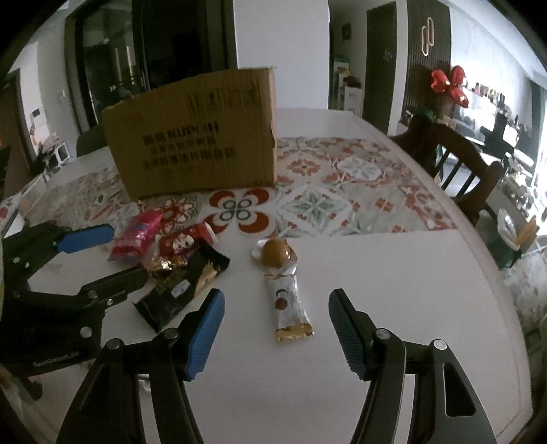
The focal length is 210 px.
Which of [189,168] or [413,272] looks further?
[189,168]

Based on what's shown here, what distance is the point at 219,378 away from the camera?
4.61 inches

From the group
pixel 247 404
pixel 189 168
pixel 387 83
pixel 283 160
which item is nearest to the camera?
pixel 247 404

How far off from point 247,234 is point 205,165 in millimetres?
108

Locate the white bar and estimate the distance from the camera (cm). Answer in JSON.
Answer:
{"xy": [289, 307], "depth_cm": 14.8}

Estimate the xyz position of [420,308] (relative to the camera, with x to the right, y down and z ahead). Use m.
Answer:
(0.124, 0.064, 0.143)

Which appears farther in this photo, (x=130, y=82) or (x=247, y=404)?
(x=130, y=82)

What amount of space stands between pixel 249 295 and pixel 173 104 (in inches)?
8.48

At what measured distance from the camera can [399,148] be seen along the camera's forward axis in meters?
0.372

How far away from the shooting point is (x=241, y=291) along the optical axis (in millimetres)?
168

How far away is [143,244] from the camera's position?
0.189 m

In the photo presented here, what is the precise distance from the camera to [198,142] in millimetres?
219

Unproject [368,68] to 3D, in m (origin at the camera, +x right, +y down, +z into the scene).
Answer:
(1.420, -2.610, 2.282)

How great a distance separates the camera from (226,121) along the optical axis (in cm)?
20.2

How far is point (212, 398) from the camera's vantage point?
0.106 m

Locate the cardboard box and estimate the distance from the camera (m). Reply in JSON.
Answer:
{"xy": [195, 133], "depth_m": 0.209}

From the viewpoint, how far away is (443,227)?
0.209 metres

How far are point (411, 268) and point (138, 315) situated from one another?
10.08 inches

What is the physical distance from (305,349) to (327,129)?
466 mm
